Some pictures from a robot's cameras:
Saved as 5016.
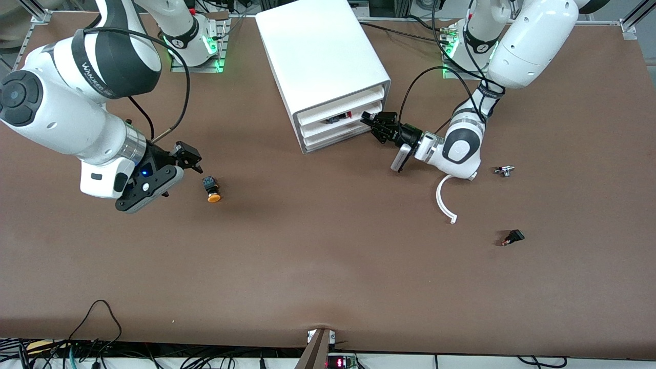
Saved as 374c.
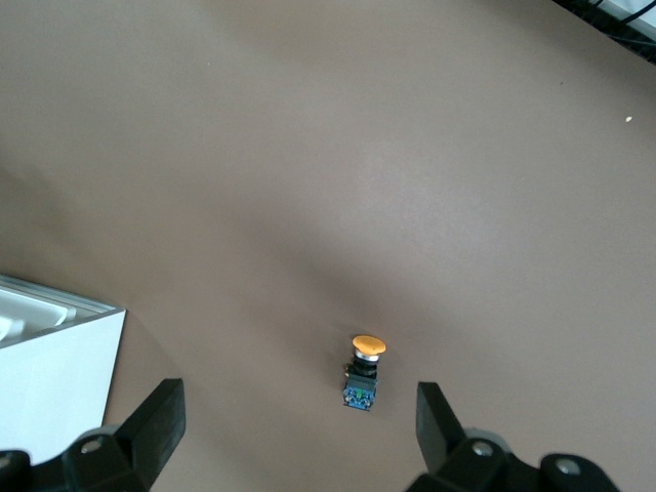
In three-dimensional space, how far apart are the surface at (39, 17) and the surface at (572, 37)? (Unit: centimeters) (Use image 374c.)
65.8
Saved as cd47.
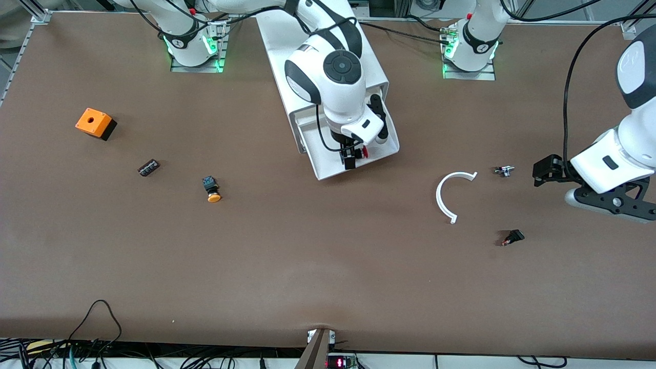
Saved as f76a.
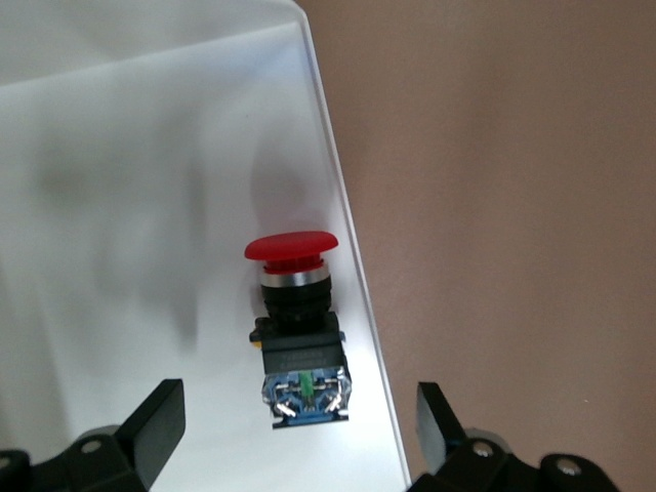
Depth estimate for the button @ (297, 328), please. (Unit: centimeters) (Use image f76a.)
16.1
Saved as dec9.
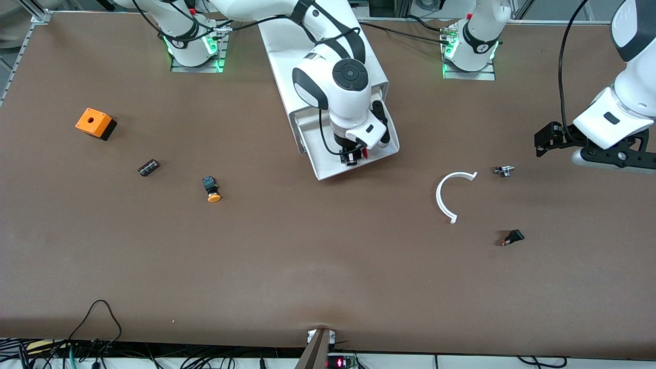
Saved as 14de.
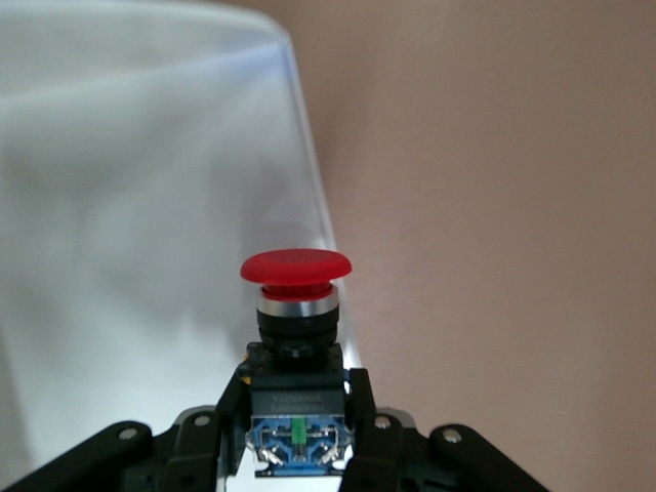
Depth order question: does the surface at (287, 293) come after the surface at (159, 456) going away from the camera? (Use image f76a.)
yep
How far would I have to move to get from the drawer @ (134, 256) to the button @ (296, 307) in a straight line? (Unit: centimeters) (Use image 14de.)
12.0
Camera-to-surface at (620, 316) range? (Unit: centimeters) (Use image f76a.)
34.3
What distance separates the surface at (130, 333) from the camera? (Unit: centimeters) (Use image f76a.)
19.2
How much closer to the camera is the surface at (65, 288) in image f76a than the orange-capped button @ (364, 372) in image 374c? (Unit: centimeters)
26.7
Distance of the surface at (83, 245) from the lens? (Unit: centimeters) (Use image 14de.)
20.6
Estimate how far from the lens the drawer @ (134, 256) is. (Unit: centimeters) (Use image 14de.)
20.9
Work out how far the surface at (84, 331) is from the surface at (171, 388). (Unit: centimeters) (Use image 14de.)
5.5
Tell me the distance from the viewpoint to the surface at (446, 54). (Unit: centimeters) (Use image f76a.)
31.8
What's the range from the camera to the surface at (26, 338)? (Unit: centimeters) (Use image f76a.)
19.1
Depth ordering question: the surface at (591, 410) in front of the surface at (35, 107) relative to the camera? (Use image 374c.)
yep
